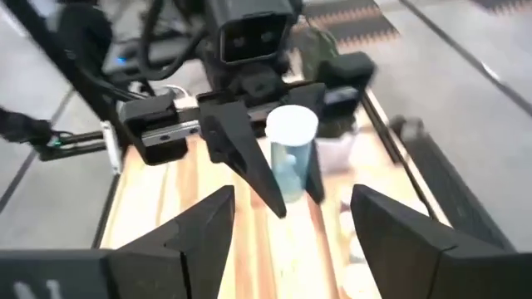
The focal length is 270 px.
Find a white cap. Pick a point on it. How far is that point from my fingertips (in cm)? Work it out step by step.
Where the fingertips would meet: at (295, 196), depth ≈ 10.9 cm
White cap: at (291, 129), depth ≈ 14.5 cm
Forward = object depth − fingertip depth = 14.5 − 10.9 = 3.6 cm
Right of the fingertips ≈ 0.1 cm
Down from the fingertips ≈ -2.9 cm
Distance = √(forward² + right² + down²) = √(3.6² + 0.1² + (-2.9)²) = 4.6 cm
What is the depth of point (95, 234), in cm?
64.9
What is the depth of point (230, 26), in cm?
16.7
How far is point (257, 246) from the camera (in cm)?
57.6
